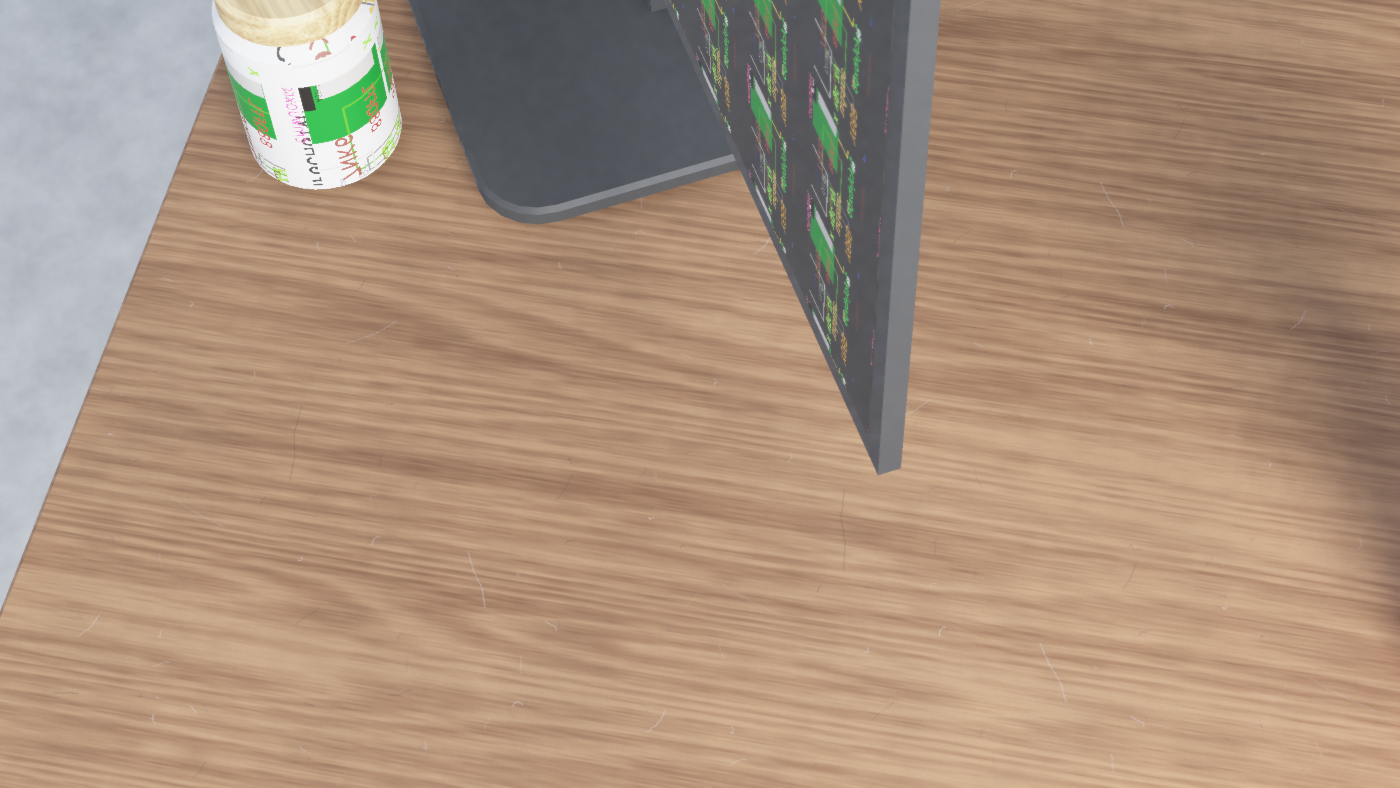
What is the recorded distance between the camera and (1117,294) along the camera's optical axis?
2.916 feet

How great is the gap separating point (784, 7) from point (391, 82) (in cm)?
25.8

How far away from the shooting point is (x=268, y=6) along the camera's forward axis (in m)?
0.85

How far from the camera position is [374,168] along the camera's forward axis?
0.92m

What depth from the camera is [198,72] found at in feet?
7.02

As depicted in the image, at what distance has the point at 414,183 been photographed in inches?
36.49

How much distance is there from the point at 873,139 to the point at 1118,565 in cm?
24.5

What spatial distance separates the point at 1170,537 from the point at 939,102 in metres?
0.21

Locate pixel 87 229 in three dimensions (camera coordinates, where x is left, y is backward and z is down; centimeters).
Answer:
(53.0, -204.6, -14.2)

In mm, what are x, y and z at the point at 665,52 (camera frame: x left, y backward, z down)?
(14, -947, -137)

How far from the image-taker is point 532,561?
0.83 meters

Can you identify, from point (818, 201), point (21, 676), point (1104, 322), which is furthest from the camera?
point (1104, 322)

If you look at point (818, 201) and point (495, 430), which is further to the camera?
point (495, 430)

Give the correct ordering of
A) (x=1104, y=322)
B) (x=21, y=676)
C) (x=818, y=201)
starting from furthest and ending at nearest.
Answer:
(x=1104, y=322) → (x=21, y=676) → (x=818, y=201)

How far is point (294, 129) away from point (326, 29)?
5.2 centimetres

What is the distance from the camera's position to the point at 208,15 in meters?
2.18

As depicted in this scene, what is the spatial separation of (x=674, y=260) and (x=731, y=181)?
44 millimetres

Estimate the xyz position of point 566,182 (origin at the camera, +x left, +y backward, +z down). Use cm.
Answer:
(5.2, -91.2, -8.2)

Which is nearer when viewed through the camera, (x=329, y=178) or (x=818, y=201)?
(x=818, y=201)

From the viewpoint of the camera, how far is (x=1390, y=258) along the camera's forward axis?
0.89 meters

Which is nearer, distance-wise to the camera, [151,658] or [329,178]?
[151,658]

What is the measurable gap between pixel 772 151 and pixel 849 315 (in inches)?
2.75

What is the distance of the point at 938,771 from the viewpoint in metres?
0.79
